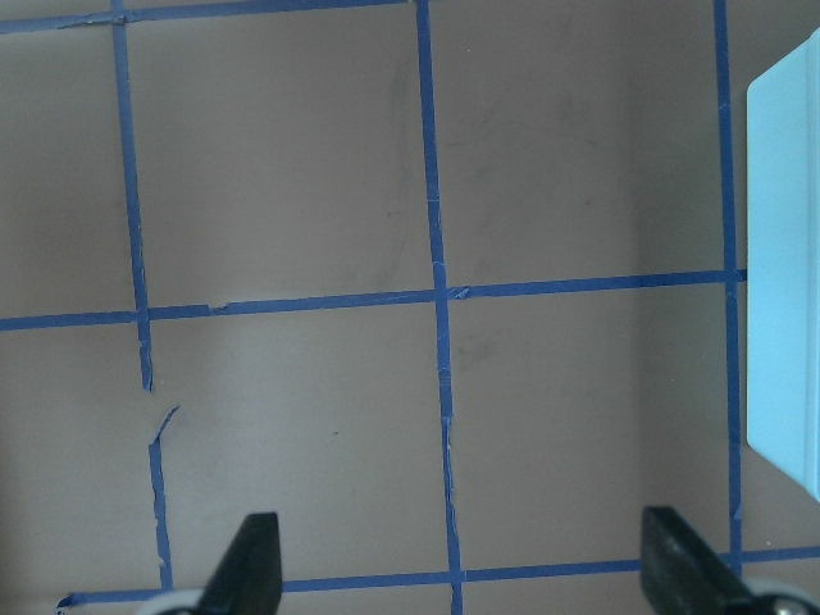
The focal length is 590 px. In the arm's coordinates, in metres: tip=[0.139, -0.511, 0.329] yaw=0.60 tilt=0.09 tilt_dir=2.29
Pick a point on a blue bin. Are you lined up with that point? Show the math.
Blue bin: pixel (784, 255)
Where the gripper would land: (433, 374)
Offset right in the image ≈ 0.253 m
Offset up in the image ≈ 0.091 m
Image right, in the arm's axes = (cos(yaw), sin(yaw)) = (cos(0.60), sin(0.60)) = (0.825, 0.565)
Image up, in the arm's axes = (-sin(yaw), cos(yaw)) = (-0.565, 0.825)
Move = offset right · image right + offset up · image up = 0.253 · (0.825, 0.565) + 0.091 · (-0.565, 0.825) = (0.157, 0.218) m
New position = tip + move = (0.139, -0.511) + (0.157, 0.218) = (0.296, -0.293) m
Distance to move = √(0.157² + 0.218²) = 0.269 m
Lined up (within 0.02 m)? 0.269 ≥ 0.02, so no
